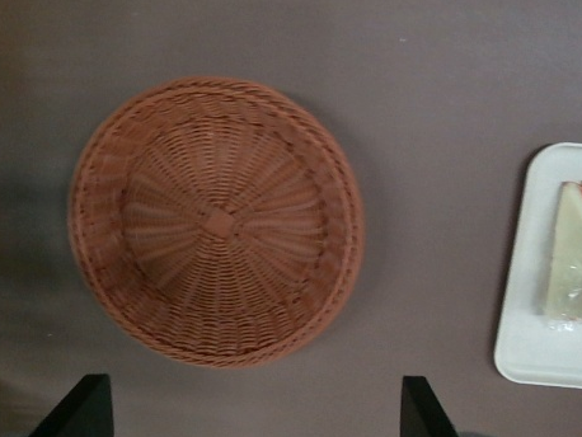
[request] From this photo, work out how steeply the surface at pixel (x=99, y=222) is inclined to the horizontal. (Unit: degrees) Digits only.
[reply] 63
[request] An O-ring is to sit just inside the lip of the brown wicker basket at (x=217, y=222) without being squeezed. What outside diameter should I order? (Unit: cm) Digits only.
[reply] 27.4
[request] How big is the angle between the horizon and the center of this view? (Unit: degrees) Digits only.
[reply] 76
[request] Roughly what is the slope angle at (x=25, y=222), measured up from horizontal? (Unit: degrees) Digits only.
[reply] 0
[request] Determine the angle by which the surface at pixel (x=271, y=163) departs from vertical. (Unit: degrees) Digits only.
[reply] 86
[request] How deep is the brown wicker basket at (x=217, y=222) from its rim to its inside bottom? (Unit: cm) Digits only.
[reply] 4.6
